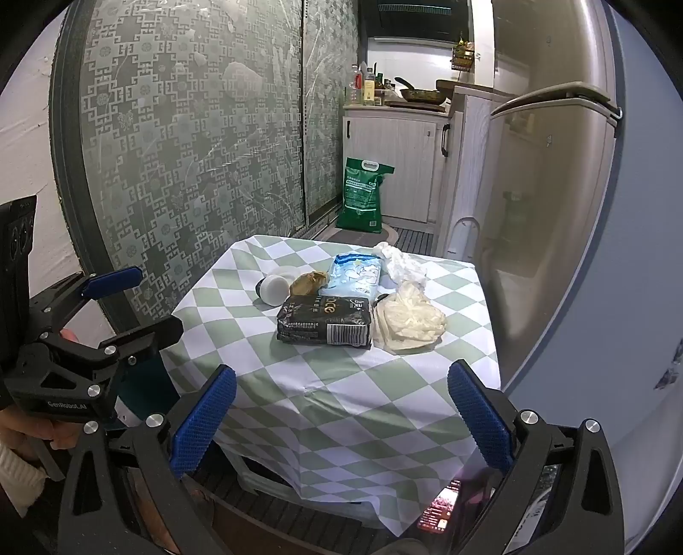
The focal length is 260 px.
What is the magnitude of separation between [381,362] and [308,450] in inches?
4.04

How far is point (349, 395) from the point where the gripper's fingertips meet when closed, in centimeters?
6.7

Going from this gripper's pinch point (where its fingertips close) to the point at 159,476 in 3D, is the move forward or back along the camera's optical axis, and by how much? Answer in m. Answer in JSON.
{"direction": "back", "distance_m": 0.088}

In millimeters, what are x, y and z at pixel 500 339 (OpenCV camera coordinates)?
(157, 51, 221)

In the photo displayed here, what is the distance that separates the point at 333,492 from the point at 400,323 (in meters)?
0.201

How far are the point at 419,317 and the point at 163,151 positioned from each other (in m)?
0.640

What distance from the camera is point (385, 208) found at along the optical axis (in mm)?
1537

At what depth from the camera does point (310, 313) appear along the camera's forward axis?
0.665 ft

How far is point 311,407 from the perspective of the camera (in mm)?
182

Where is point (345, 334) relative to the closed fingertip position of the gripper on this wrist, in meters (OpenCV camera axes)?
(0.001, -0.002, 0.064)

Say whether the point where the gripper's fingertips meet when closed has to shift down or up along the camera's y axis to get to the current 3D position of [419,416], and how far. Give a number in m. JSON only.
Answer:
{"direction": "down", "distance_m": 0.057}

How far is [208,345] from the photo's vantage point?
0.210 meters

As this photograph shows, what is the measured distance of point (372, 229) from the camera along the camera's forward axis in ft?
4.878

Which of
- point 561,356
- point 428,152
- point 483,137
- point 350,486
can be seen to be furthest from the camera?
point 428,152

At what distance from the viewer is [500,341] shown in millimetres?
219

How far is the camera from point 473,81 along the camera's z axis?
955mm

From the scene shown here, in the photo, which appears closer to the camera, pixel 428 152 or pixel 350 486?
pixel 350 486

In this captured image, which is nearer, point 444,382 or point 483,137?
point 444,382

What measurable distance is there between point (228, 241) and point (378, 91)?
49.92 inches

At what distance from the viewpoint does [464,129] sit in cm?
45.5

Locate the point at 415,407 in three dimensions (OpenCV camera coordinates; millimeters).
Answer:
(53, 86, 171)

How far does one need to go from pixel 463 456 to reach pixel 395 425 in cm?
8.0

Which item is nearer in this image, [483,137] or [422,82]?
[483,137]

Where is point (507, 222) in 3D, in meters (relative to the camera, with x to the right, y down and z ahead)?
(0.197, -0.078, 0.260)

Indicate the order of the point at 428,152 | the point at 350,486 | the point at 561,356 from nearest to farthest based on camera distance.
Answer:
the point at 561,356 → the point at 350,486 → the point at 428,152

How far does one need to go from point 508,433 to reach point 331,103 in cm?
160.1

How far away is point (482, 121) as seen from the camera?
425mm
